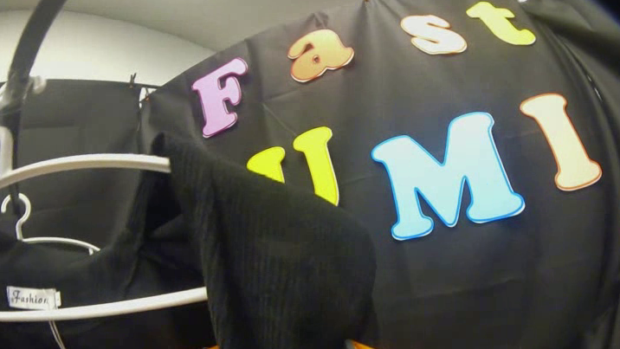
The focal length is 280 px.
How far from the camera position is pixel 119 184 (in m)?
0.97

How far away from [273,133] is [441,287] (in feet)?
2.37

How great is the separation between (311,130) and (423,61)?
431 mm

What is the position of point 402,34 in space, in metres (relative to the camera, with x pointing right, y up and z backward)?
(0.305, 0.541, -0.775)

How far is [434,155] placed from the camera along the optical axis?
67.0 centimetres

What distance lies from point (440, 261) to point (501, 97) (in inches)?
20.93

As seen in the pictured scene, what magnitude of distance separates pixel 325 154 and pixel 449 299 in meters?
0.56

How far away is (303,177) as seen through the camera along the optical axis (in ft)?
2.69

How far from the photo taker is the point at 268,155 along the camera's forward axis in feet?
2.89

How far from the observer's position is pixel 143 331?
0.10m

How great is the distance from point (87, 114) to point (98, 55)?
1832mm

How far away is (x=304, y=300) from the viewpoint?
106 millimetres

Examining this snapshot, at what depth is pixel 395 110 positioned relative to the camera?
74.1 cm

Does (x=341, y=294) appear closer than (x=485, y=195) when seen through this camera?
Yes

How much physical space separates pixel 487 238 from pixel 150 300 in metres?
0.69

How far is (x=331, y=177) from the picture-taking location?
2.560 feet

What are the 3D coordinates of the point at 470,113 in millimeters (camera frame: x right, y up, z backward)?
(424, 206, -639)

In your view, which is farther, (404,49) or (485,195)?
(404,49)

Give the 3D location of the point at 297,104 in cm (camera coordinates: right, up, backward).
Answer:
(-3.7, 26.5, -89.1)

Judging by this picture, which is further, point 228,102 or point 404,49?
point 228,102

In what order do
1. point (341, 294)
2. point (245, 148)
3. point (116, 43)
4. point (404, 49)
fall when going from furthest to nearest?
point (116, 43), point (245, 148), point (404, 49), point (341, 294)

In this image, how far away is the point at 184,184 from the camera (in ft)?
0.38

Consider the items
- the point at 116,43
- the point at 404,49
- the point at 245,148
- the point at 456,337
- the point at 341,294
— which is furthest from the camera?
the point at 116,43
